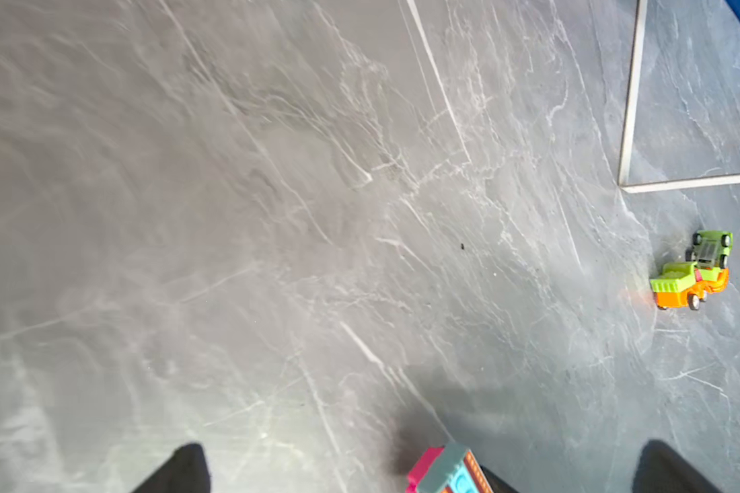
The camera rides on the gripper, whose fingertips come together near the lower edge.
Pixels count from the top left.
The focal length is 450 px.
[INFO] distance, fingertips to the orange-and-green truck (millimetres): 371
